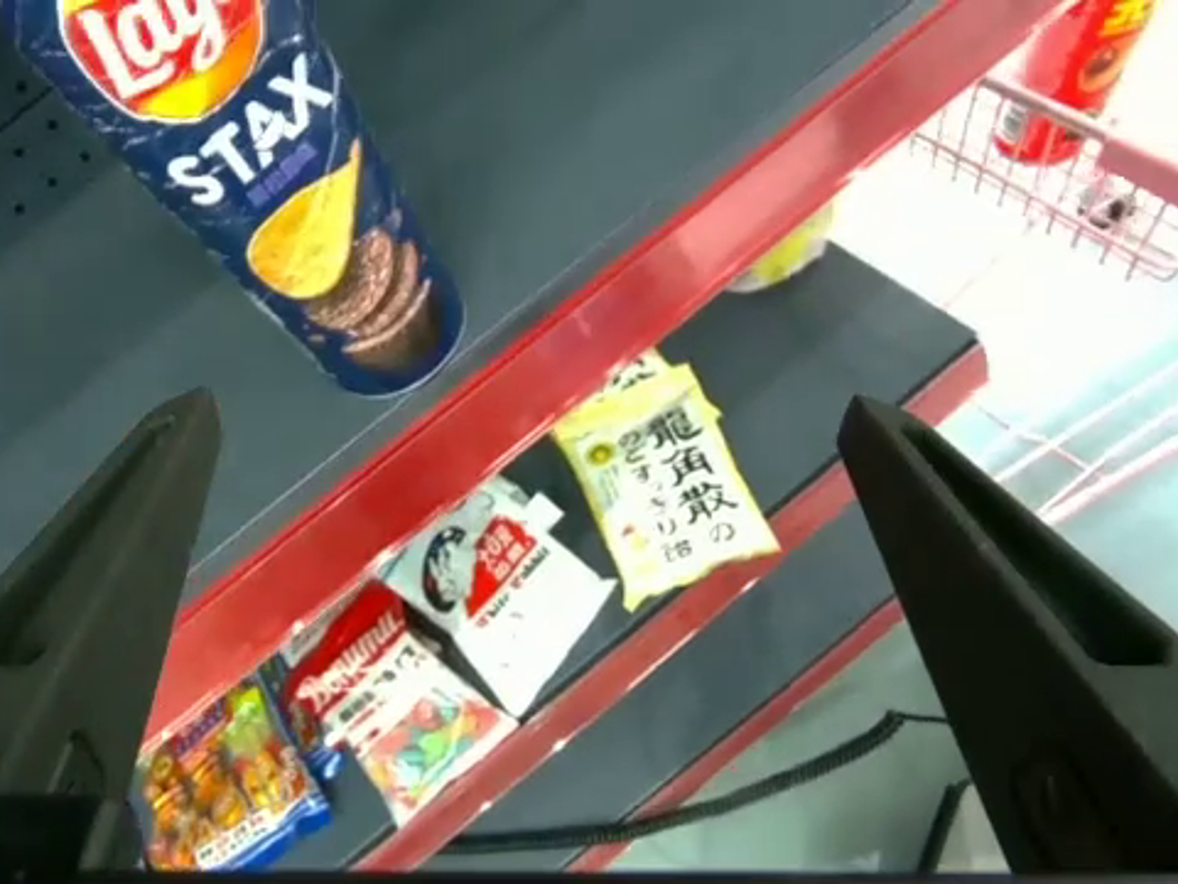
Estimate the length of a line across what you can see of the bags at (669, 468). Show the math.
Real size ≈ 12.7 cm
Edges: (587, 504), (727, 444)
Size in pixels = √((727 − 587)² + (504 − 444)²) = 152 px
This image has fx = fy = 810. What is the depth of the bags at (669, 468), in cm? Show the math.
Distance from the camera = focal length × real size ÷ size in pixels = 810 × 12.7 ÷ 152 = 67.7 cm
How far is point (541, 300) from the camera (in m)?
0.310
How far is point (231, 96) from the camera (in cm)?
19.8
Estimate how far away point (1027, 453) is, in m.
1.093
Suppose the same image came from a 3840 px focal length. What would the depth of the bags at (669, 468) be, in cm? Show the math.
Distance from the camera = focal length × real size ÷ size in pixels = 3840 × 12.7 ÷ 152 = 320.8 cm
